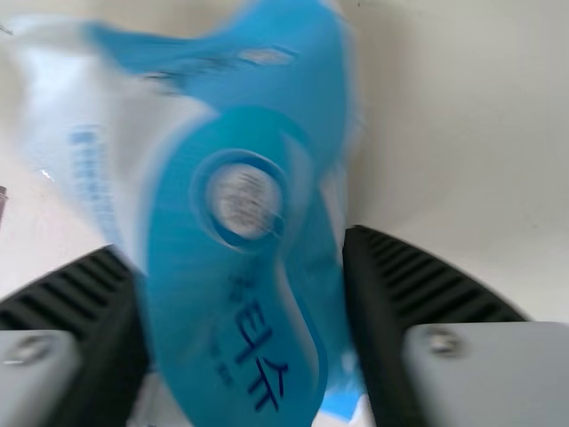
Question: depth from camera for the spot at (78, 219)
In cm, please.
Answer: 13.2cm

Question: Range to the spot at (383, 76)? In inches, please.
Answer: 5.0in

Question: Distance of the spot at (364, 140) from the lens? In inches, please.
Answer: 5.2in

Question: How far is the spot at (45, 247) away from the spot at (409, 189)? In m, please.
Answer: 0.144m

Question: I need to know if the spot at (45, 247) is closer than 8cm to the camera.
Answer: No

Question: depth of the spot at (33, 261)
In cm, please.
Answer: 13.5cm

